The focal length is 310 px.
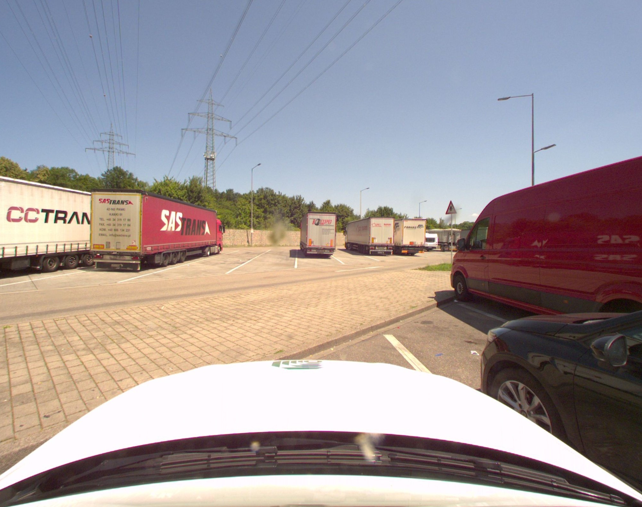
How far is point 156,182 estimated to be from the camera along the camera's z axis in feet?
132

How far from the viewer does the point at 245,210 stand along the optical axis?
1986 inches

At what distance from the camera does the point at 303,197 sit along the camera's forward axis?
2469 inches

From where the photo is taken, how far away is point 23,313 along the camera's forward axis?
623 centimetres

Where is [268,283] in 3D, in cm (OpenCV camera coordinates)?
(-195, 107, 1118)

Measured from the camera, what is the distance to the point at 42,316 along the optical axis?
19.6ft

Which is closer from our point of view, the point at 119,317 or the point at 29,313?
the point at 119,317

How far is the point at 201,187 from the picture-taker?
43535mm

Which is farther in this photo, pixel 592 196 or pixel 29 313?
pixel 29 313

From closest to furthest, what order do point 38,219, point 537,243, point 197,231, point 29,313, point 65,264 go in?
point 537,243
point 29,313
point 38,219
point 65,264
point 197,231

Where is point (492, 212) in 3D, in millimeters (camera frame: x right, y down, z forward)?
(3672, -885, 7081)

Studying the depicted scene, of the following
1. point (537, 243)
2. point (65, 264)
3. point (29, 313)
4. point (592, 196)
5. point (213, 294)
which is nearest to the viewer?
point (592, 196)

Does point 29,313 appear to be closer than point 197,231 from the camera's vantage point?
Yes

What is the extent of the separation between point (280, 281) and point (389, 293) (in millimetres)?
4638

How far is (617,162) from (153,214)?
16.9 metres

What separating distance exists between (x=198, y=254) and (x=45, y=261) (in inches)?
444

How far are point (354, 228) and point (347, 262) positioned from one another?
17.5 meters

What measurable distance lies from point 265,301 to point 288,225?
5151cm

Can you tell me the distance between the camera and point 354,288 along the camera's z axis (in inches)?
374

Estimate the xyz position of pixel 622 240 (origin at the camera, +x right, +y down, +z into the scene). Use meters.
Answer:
(3.63, -0.17, 4.14)

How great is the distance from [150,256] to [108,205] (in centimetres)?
324

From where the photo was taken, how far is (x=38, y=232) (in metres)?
12.7

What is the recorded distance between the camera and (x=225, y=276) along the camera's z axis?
46.0 feet
